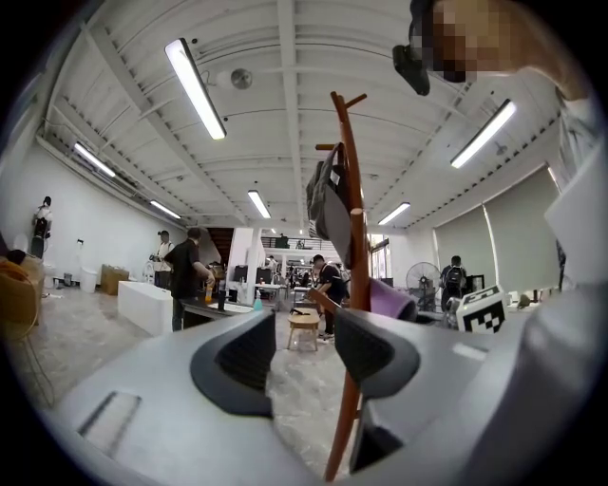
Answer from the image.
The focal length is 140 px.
the spot at pixel (x=205, y=222) distance from viewpoint: 4.1 m
measured depth of the spot at pixel (x=234, y=271): 4.0 m
the spot at pixel (x=287, y=130) z distance from camera: 1.6 m
the spot at pixel (x=303, y=311) depth estimate: 2.4 m
the spot at pixel (x=287, y=130) distance from the spot at pixel (x=287, y=322): 3.6 m
the spot at pixel (x=282, y=275) distance from lens: 4.1 m
depth to the spot at pixel (x=181, y=236): 4.1 m
the spot at pixel (x=287, y=322) depth (from camera): 3.0 m
